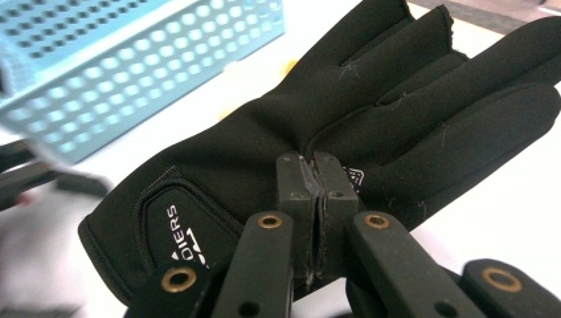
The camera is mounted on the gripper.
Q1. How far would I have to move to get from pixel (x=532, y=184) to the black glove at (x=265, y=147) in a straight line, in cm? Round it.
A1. It comes to 18 cm.

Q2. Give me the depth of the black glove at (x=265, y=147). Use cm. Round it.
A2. That's 16 cm.

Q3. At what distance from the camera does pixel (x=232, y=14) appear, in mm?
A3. I'd say 273 mm.

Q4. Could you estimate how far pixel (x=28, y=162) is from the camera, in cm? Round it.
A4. Roughly 23 cm from the viewpoint.

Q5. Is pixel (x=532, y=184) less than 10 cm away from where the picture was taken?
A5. No

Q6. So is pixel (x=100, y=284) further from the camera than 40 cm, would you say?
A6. No

